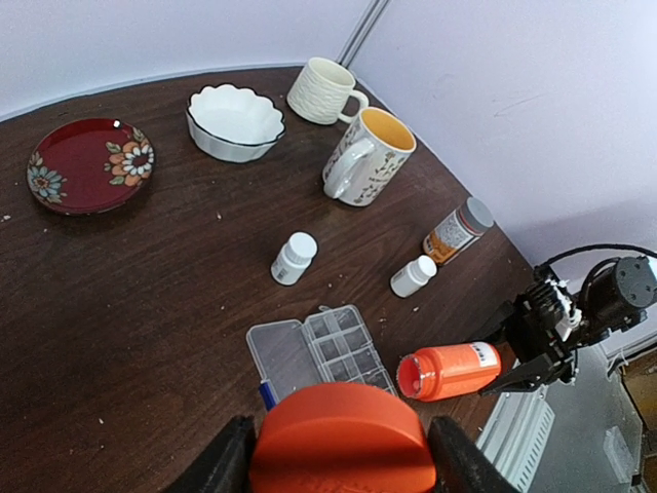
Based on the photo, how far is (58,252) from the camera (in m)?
0.267

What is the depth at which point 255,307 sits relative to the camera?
0.344 metres

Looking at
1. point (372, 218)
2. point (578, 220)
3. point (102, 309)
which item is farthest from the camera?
point (578, 220)

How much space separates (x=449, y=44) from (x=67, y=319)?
824 mm

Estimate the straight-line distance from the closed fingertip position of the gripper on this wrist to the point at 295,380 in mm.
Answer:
238

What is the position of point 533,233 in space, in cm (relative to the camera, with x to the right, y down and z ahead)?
(44.1, -5.3, 69.7)

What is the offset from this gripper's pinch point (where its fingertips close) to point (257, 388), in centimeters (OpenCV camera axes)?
(-7.6, 6.9, 20.7)

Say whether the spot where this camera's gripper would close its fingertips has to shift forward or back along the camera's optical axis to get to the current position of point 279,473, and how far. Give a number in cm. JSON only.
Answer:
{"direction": "back", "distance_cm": 1.7}

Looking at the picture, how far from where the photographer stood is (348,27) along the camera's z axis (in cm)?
71.1

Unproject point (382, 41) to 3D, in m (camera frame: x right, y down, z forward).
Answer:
(0.110, -0.533, 0.739)

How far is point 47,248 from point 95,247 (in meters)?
0.054

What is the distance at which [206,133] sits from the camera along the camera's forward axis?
0.384 m

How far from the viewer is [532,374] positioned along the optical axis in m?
0.299

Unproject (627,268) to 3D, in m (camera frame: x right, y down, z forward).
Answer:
(0.302, 0.012, 0.273)

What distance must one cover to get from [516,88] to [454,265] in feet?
1.350

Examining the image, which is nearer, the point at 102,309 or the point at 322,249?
the point at 102,309

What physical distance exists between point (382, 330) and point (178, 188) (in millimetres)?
296

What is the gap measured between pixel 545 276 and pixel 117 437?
1.324 feet

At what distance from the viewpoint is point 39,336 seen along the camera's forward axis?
0.729ft

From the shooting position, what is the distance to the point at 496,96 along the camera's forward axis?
632 millimetres

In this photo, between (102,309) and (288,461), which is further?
(102,309)

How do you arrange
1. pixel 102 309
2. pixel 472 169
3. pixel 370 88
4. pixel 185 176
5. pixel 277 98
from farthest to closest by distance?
pixel 370 88 → pixel 472 169 → pixel 277 98 → pixel 185 176 → pixel 102 309

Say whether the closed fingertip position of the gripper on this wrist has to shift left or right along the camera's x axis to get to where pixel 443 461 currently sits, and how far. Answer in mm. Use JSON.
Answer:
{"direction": "right", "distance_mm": 26}

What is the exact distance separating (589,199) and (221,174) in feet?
2.268

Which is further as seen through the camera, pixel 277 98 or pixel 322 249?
pixel 277 98

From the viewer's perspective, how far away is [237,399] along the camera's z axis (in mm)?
286

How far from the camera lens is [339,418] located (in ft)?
0.244
